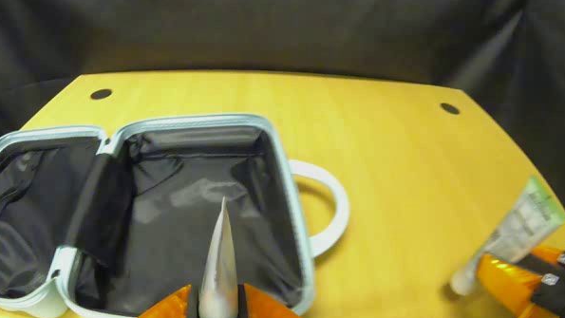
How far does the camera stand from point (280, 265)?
298 mm

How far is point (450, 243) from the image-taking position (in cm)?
35.4

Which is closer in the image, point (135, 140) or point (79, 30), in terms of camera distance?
point (135, 140)

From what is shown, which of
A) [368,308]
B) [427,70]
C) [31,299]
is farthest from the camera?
[427,70]

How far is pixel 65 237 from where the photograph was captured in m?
0.219

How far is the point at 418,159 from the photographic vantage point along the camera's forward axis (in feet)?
1.618

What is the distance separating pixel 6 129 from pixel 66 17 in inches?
18.40

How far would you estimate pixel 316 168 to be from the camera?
37.9cm

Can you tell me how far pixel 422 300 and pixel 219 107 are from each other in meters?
0.499

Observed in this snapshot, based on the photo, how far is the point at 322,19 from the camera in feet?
2.051

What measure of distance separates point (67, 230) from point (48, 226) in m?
0.061

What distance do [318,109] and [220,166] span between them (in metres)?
0.269

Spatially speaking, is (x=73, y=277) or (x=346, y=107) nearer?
(x=73, y=277)

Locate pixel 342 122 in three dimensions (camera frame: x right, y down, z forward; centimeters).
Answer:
(11.4, -7.6, 56.2)

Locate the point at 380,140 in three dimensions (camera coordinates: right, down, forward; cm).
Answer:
(17.7, -3.6, 52.7)

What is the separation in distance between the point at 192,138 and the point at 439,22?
0.689 metres

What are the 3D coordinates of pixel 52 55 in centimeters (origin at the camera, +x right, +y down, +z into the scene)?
(-58.3, -32.0, 58.5)

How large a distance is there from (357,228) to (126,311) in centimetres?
28.3

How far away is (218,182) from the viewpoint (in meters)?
0.390

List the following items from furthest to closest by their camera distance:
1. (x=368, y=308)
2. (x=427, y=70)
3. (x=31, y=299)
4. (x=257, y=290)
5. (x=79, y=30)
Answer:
(x=427, y=70)
(x=79, y=30)
(x=368, y=308)
(x=31, y=299)
(x=257, y=290)

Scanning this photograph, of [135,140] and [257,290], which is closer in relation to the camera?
[257,290]

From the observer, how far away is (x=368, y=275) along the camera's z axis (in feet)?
1.021

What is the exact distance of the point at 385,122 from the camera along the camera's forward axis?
1.896ft
